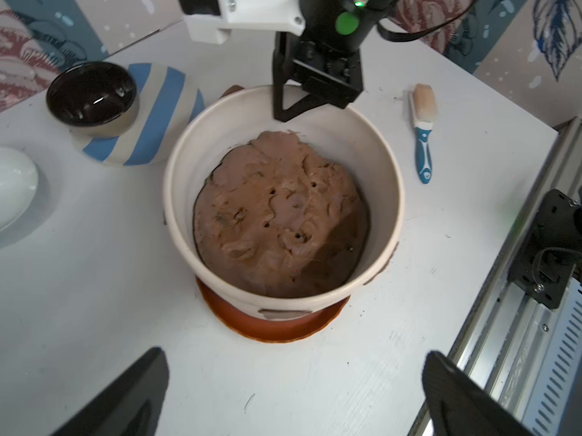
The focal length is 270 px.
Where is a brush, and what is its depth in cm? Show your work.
Pixel: (423, 139)
Edges: (420, 83), (431, 178)
Apparent size = √((431 - 420)² + (178 - 83)²) = 96 px
Physical size ≈ 17.9 cm
Depth = focal length × physical size / apparent size = 270 × 17.9 / 96 = 50.3 cm
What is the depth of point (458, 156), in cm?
48.9
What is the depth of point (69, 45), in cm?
47.1
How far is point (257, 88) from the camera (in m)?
0.264
